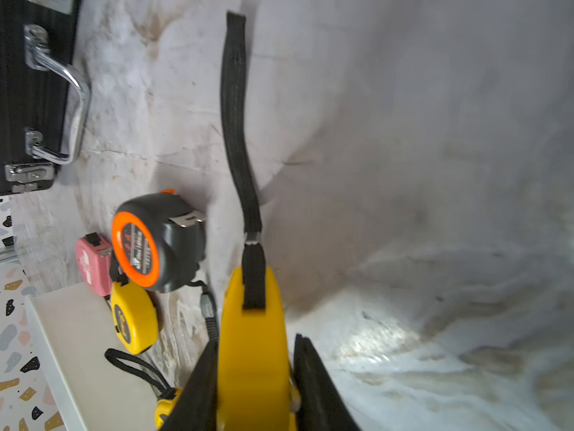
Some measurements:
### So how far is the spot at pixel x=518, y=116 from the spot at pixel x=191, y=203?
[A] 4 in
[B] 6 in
[B]

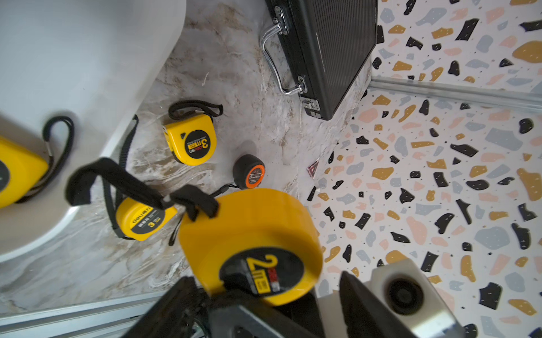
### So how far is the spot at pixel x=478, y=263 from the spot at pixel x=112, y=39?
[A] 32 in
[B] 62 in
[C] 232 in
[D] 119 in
[A]

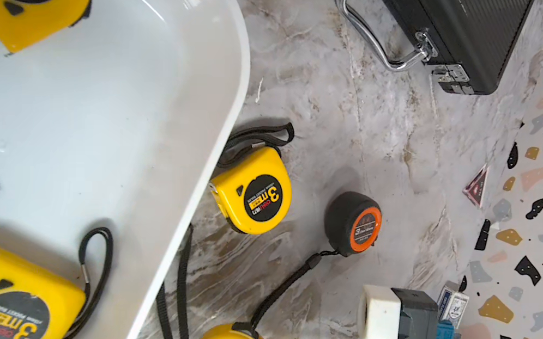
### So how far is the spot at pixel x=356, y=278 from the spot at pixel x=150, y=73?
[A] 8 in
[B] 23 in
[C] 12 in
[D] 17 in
[C]

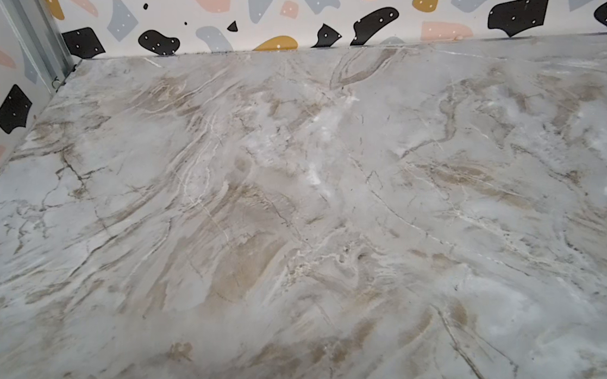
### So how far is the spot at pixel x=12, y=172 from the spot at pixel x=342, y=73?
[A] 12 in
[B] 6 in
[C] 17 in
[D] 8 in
[A]

